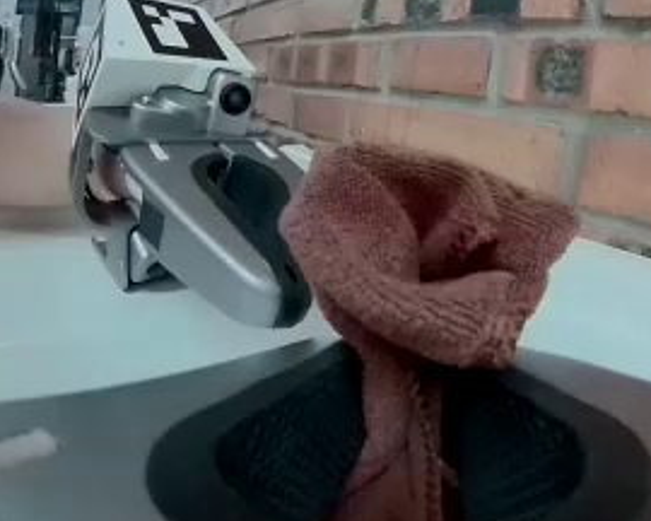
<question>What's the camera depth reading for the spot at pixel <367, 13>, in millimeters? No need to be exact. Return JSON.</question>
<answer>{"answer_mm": 313}</answer>
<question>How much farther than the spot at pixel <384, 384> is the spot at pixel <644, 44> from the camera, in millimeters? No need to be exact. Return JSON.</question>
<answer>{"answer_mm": 36}</answer>
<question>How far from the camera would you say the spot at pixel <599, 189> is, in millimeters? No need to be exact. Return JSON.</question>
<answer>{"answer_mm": 185}</answer>
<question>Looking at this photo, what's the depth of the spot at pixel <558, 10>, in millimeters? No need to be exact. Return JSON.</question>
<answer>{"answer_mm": 169}</answer>
